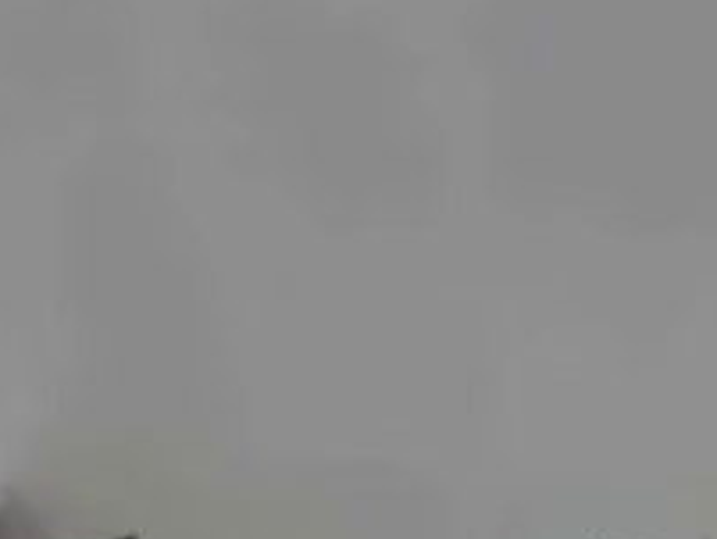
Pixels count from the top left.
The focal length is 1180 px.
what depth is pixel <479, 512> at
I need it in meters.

Approximately 0.729 m.

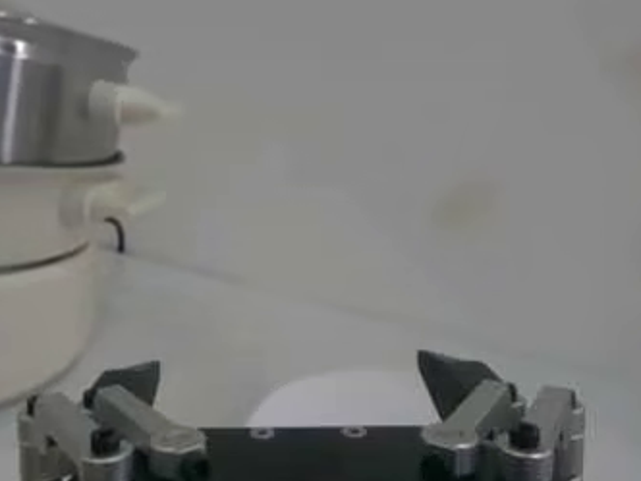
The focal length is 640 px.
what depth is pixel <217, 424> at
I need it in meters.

Approximately 0.419 m.

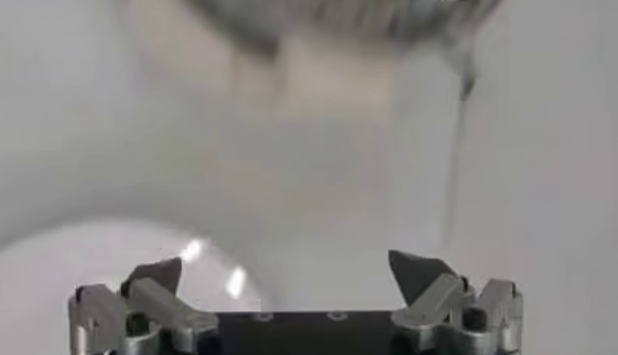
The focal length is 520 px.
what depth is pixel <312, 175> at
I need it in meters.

Approximately 0.539 m.

